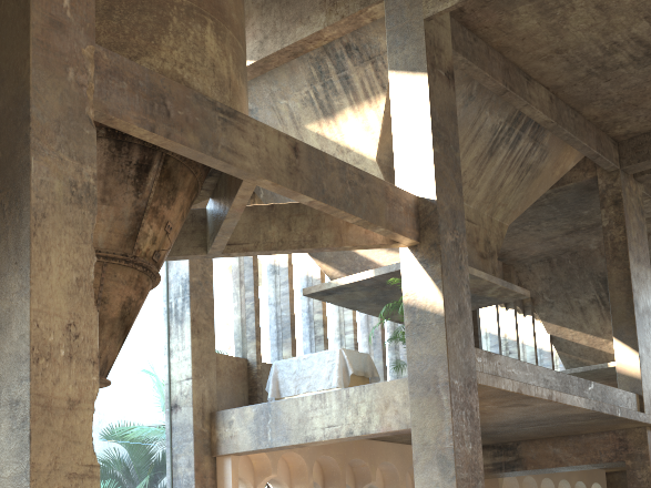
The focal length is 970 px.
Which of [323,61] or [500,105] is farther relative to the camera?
[500,105]

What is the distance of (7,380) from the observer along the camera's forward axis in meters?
6.77

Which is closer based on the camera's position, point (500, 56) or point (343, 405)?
point (343, 405)

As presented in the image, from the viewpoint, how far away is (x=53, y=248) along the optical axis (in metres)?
7.08

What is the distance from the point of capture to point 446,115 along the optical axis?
13961 millimetres

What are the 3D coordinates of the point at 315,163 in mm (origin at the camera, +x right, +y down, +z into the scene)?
(-128, -911, 11659)

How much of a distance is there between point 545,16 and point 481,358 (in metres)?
5.19

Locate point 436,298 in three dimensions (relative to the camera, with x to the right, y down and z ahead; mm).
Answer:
(1429, 723, 12878)

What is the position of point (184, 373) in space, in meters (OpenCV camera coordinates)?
(-2.24, 2.04, 15.40)

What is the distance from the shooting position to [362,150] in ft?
52.6

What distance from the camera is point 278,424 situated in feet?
47.6

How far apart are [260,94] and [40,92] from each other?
9272 millimetres

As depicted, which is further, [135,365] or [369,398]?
[135,365]

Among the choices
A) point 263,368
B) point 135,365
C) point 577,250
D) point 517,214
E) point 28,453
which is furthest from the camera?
point 135,365

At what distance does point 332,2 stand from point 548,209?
8380 mm

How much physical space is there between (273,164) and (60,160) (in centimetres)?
391

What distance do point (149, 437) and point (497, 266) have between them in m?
35.7

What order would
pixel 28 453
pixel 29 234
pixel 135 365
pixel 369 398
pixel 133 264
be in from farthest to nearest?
1. pixel 135 365
2. pixel 369 398
3. pixel 133 264
4. pixel 29 234
5. pixel 28 453

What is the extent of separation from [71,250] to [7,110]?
119 cm

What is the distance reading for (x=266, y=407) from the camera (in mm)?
14712

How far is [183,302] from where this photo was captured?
15.8 m

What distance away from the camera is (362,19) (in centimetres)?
1504

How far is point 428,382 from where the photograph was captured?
41.5ft
